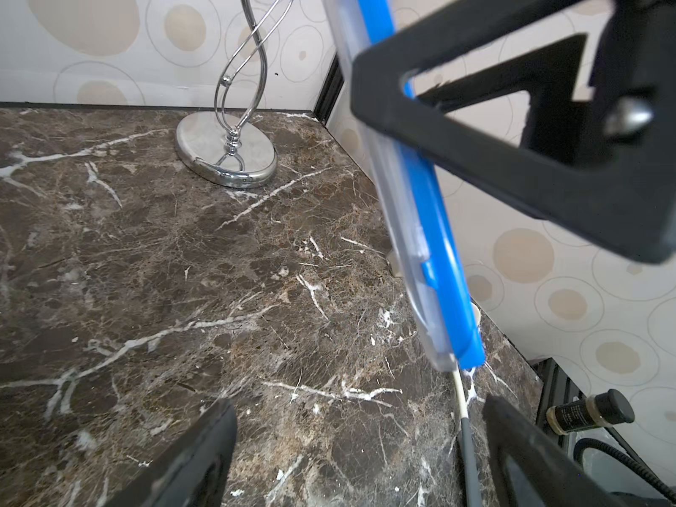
(1) Shift needed to aim at the case at (434, 263), excluding any forward motion? Give it in mm.
Solution: 24 to the right, 44 up
(2) How much more forward travel do the fingers need to be level with the case at (434, 263)? Give it in mm. Just the number.
Solution: 17
